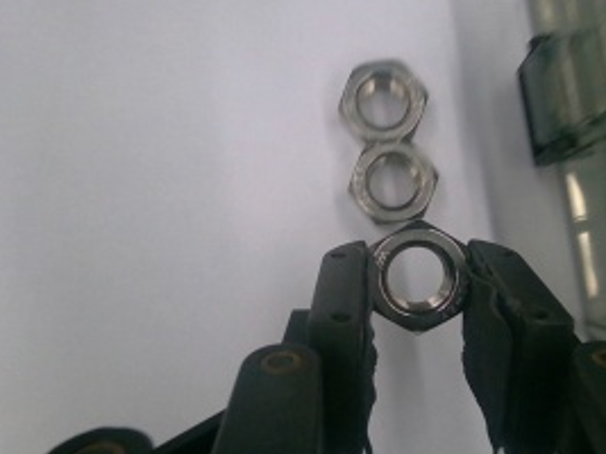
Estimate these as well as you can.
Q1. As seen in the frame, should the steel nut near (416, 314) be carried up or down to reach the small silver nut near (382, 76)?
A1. Up.

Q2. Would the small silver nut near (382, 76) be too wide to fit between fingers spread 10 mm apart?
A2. Yep.

